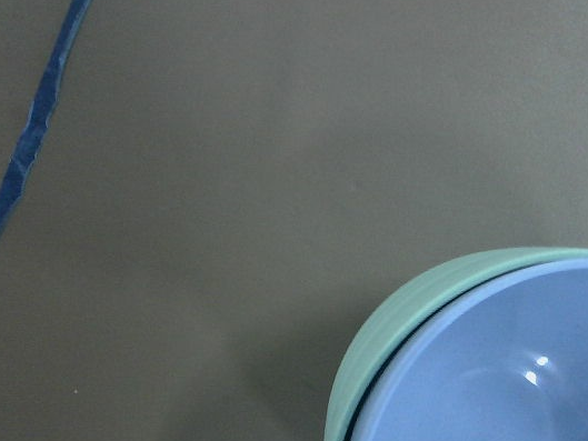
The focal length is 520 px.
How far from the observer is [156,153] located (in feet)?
0.741

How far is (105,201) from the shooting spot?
0.224 meters

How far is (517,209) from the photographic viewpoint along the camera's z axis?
0.778ft

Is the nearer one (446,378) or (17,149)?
(446,378)

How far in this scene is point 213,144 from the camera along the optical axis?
8.97 inches

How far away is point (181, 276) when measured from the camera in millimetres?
226

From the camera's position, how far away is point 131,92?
22.6 cm

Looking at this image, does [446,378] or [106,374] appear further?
[106,374]

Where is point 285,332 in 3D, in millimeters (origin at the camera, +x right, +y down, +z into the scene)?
(-4, 50, 229)

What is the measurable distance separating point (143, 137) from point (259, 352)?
10.7 cm

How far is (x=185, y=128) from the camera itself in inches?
8.94

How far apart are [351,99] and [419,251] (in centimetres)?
7.5

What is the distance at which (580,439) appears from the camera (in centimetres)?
19.4

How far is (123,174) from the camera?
225 millimetres

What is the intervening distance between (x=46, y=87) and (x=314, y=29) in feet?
0.384

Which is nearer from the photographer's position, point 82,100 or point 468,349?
point 468,349

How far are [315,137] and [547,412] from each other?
0.487 ft

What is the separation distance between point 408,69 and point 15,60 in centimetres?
16.9

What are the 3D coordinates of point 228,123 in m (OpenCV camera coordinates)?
(-0.029, -0.042, 0.228)

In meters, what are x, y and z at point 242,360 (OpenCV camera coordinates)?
(-0.023, 0.062, 0.228)

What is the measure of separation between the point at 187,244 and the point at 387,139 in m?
0.101
